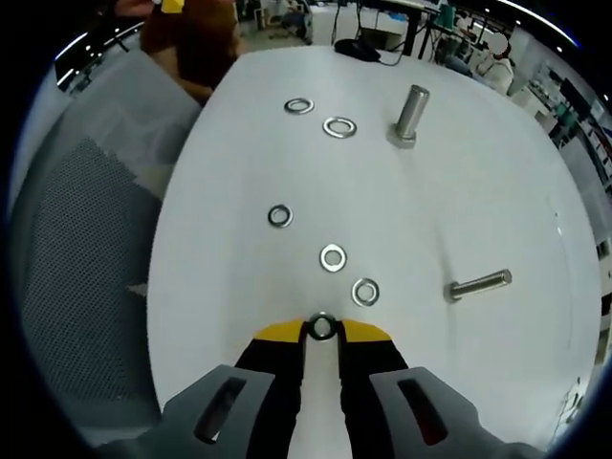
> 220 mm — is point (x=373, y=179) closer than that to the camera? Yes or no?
Yes
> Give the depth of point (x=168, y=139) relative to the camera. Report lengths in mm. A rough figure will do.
211
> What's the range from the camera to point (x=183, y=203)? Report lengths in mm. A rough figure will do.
161
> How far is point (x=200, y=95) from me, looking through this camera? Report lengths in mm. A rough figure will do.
456
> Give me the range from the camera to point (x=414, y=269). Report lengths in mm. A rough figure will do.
136
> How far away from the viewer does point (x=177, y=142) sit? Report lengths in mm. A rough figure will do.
226
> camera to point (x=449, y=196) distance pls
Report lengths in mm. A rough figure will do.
161
